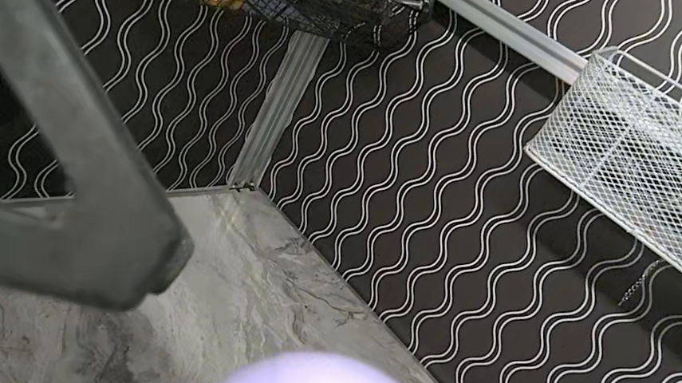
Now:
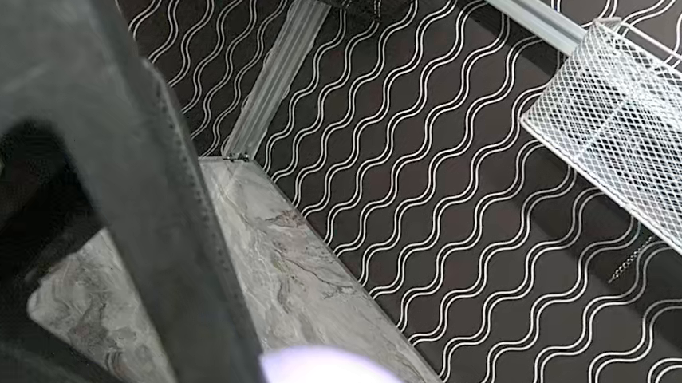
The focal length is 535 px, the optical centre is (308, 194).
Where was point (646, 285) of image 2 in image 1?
[652, 302]
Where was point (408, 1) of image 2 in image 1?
[408, 32]
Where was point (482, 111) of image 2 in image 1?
[484, 135]
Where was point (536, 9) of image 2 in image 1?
[534, 38]
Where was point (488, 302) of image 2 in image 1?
[498, 322]
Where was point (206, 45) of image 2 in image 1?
[211, 80]
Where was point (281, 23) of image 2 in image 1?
[281, 56]
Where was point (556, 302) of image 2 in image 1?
[565, 320]
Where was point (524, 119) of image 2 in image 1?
[525, 143]
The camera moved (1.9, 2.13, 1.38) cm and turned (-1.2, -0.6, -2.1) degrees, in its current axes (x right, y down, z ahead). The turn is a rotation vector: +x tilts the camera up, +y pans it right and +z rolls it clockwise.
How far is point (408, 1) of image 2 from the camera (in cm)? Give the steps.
Same point in image 1: (408, 32)
Lens distortion: small, but non-square pixels can throw off triangulation
Depth ≈ 73.4 cm
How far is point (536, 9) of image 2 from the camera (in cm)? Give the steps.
Same point in image 1: (534, 38)
Lens distortion: small, but non-square pixels can throw off triangulation
Depth ≈ 59.2 cm
